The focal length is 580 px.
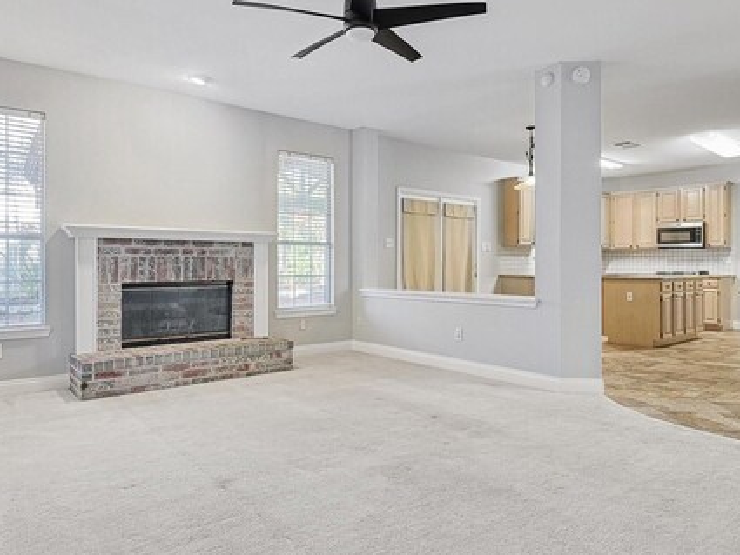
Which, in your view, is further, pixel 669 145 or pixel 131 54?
pixel 669 145

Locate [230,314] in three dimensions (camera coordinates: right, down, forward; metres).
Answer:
(-1.42, 0.37, 5.93)

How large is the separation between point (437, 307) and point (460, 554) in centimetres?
388

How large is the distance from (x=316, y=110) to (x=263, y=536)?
4.81 m

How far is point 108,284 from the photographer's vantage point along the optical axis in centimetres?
514

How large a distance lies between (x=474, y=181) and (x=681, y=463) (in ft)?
21.0

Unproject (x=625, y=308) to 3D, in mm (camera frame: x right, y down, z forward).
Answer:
(3381, 407, 7542)

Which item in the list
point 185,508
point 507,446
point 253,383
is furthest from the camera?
point 253,383

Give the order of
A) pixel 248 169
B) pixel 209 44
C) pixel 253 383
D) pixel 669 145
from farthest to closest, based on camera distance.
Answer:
pixel 669 145 → pixel 248 169 → pixel 253 383 → pixel 209 44

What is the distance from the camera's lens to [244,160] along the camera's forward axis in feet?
20.3

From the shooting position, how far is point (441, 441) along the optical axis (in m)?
3.53

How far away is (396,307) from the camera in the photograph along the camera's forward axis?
257 inches

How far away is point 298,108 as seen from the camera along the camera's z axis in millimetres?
6151

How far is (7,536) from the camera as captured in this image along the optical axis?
237 centimetres

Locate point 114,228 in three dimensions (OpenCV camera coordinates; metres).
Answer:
(-2.22, -0.43, 5.04)

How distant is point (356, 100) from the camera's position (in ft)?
19.0

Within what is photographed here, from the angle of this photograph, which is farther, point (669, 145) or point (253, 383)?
point (669, 145)

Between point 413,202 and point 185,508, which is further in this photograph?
point 413,202

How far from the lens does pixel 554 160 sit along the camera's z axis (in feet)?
15.6

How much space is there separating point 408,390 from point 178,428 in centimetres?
190

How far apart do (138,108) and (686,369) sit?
600 centimetres

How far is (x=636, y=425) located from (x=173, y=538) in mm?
2966

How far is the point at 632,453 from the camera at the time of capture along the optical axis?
3.29 metres
